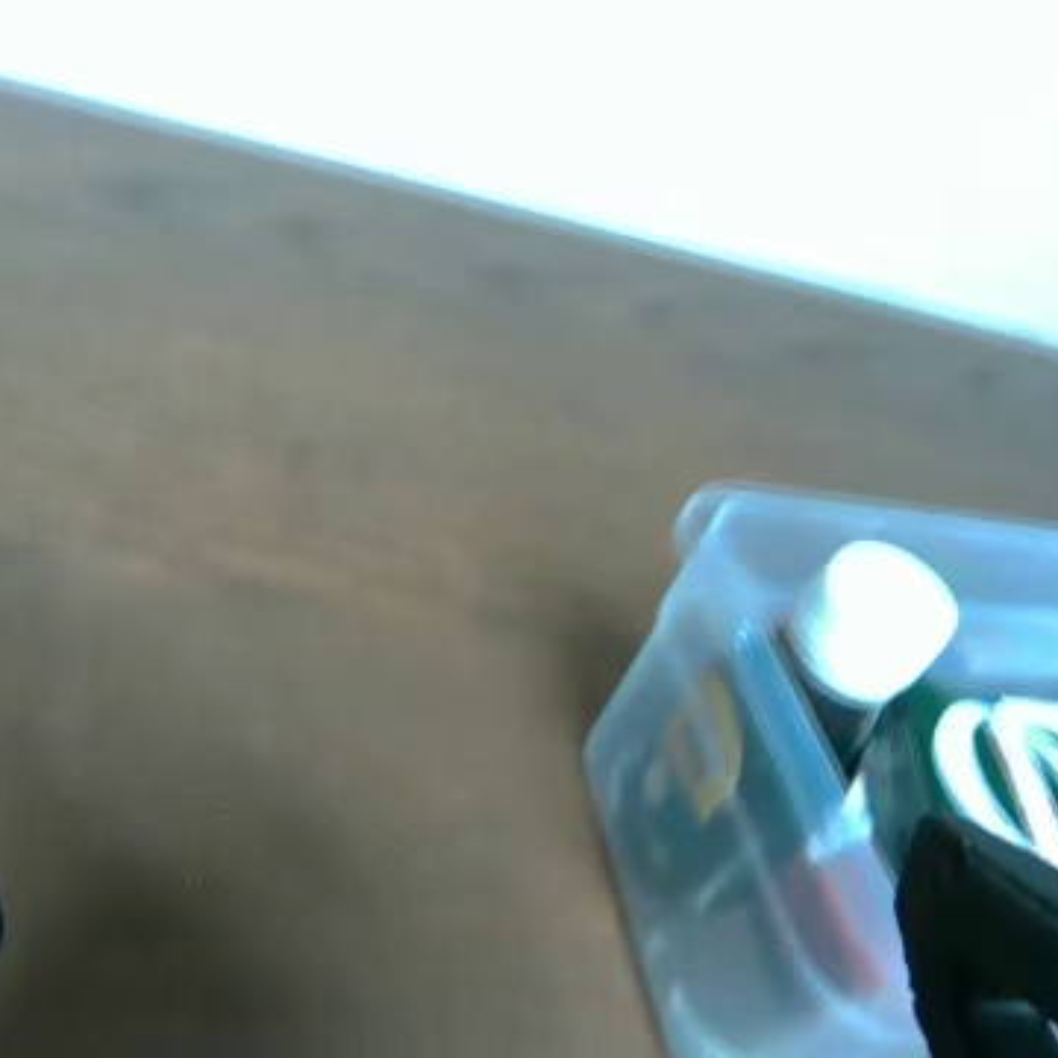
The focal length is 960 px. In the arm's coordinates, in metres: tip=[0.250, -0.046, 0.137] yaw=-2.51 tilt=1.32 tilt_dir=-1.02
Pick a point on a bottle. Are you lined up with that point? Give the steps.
Bottle: pixel (871, 627)
Where the gripper would land, going straight down: below the picture
Offset right in the picture ~ 0.115 m
Offset up in the picture ~ 0.095 m
Picture right, in the arm's axes = (cos(yaw), sin(yaw)) = (cos(-2.51), sin(-2.51)) = (-0.807, -0.590)
Picture up, in the arm's axes = (-sin(yaw), cos(yaw)) = (0.590, -0.807)
Move = offset right * picture right + offset up * picture up = 0.115 * (-0.807, -0.590) + 0.095 * (0.590, -0.807) = (-0.037, -0.145) m
Goal = tip + move = (0.250, -0.046) + (-0.037, -0.145) = (0.213, -0.191) m
Distance to move = sqrt((-0.037)**2 + (-0.145)**2) = 0.150 m
Lined up (within 0.02 m)? 0.150 >= 0.02, so no
